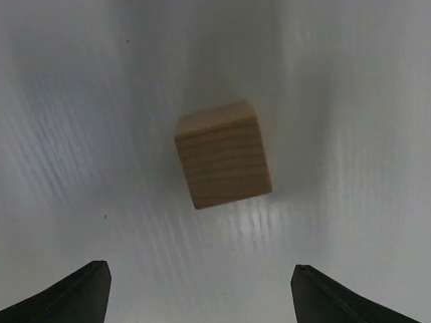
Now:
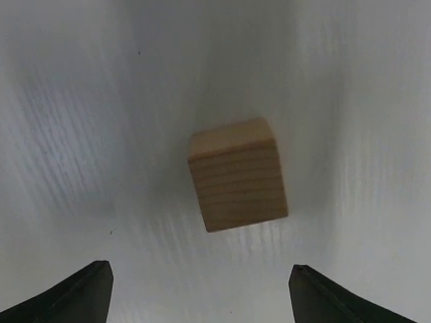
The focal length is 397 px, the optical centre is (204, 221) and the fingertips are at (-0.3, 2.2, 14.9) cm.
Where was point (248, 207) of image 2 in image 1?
[234, 183]
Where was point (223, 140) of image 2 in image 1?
[208, 121]
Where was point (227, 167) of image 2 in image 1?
[212, 145]
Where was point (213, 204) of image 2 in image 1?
[200, 181]
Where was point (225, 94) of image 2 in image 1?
[210, 79]
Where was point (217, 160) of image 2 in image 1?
[202, 139]
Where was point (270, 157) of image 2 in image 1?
[253, 135]
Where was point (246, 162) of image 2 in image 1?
[230, 139]
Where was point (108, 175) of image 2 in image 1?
[101, 160]
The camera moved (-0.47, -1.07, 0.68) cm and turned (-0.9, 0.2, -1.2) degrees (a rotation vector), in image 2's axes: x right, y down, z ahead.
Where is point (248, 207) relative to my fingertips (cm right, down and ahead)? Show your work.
Same point in image 1: (234, 183)
Lens distortion: small
Without the rotation = (234, 183) rotated by (0.9, -0.2, 1.2) degrees = (234, 177)
Parallax in y = 177 - 207 = -30 px
Pixels from centre = 177 - 221 = -44 px
Depth = (focal length * move down - pixels from centre * move ahead) / parallax = (397 * (-1.07) - (-44) * 0.68) / (-30) = (-424.79 - (-29.92)) / (-30) = -394.87 / (-30) = 13.2 cm
Right of the camera = (x - centre x) * depth / focal length = (248 - 204) * 13.2 / 397 = 1.5 cm
Down from the camera = (y - centre y) * depth / focal length = (207 - 221) * 13.2 / 397 = -0.5 cm
From the fingertips = (right, down, depth) - fingertips = (1.5, -0.5, 13.2) - (-0.3, 2.2, 14.9) = (1.8, -2.7, -1.7) cm
Between the fingers? no
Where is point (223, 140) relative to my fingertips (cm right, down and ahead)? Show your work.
Same point in image 1: (208, 121)
Lens distortion: small
Without the rotation = (208, 121) rotated by (0.9, -0.2, 1.2) degrees = (209, 114)
Parallax in y = 114 - 140 = -26 px
Pixels from centre = 114 - 221 = -107 px
Depth = (focal length * move down - pixels from centre * move ahead) / parallax = (397 * (-1.07) - (-107) * 0.68) / (-26) = (-424.79 - (-72.76)) / (-26) = -352.03 / (-26) = 13.5 cm
Right of the camera = (x - centre x) * depth / focal length = (223 - 204) * 13.5 / 397 = 0.6 cm
Down from the camera = (y - centre y) * depth / focal length = (140 - 221) * 13.5 / 397 = -2.8 cm
From the fingertips = (right, down, depth) - fingertips = (0.6, -2.8, 13.5) - (-0.3, 2.2, 14.9) = (0.9, -5.0, -1.4) cm
Between the fingers? no
